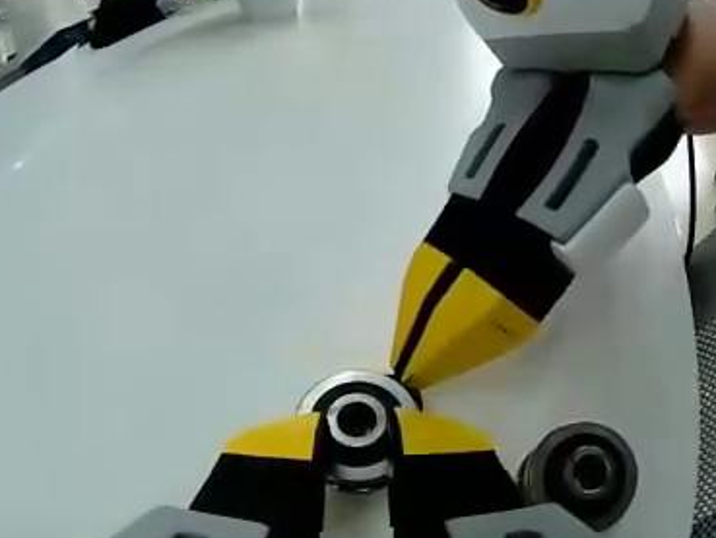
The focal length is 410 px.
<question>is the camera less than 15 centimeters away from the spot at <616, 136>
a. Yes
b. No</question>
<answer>a.</answer>
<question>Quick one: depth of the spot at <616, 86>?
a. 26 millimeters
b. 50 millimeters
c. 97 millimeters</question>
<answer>c.</answer>
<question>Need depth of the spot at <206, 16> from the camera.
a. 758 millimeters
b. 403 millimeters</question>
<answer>a.</answer>
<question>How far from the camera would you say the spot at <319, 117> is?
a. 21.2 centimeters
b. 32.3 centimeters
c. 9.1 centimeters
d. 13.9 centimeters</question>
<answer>b.</answer>
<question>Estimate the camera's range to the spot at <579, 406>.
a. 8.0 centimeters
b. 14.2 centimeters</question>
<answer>b.</answer>
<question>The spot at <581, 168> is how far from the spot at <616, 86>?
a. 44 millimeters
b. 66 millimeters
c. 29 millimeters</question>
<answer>c.</answer>
